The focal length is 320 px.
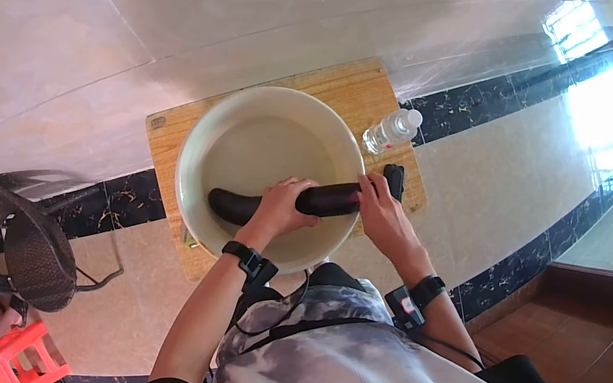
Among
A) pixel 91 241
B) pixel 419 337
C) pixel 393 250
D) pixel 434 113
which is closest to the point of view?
pixel 419 337

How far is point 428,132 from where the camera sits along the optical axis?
5.356 ft

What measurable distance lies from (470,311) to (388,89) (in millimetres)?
1612

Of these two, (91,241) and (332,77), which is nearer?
(332,77)

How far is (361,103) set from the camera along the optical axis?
2.494 ft

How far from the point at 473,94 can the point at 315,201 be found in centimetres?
163.0

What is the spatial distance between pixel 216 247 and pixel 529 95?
7.510 ft

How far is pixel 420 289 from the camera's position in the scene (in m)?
0.463

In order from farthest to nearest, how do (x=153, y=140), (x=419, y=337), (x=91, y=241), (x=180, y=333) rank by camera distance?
(x=91, y=241), (x=153, y=140), (x=419, y=337), (x=180, y=333)

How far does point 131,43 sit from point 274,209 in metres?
0.336

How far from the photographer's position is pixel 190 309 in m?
0.412

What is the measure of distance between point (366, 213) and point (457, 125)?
142.2 cm

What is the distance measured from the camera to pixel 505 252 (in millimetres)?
1726

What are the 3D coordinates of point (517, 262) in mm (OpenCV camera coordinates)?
(1380, 517, 1749)

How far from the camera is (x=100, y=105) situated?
1.756 feet

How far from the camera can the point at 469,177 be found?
5.501ft

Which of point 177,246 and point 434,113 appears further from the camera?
point 434,113

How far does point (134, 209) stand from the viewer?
1.413 m

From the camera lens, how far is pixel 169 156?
69.0 cm

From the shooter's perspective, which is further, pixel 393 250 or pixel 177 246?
pixel 177 246

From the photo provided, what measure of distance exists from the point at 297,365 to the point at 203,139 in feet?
1.439

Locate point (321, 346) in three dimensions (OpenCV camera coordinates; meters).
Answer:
(0.020, 0.199, 0.376)

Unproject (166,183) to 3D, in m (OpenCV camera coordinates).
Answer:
(-0.323, -0.012, 0.695)
